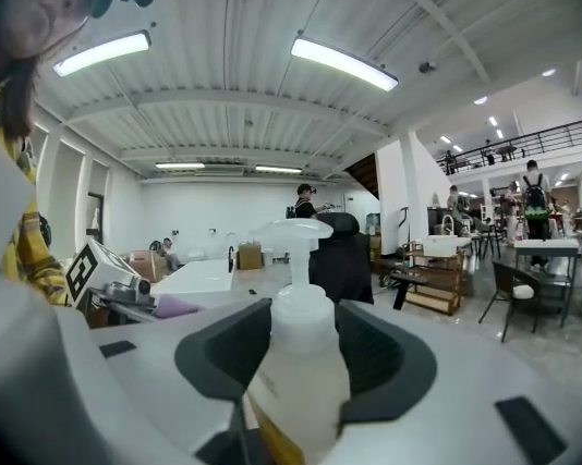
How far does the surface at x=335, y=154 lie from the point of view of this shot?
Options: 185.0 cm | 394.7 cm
394.7 cm
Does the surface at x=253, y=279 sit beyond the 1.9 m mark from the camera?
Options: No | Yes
Yes
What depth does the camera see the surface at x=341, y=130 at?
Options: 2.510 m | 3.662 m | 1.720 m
2.510 m
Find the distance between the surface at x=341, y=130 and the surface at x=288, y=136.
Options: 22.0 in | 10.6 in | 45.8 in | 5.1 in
45.8 in
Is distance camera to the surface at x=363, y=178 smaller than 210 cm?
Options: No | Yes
No
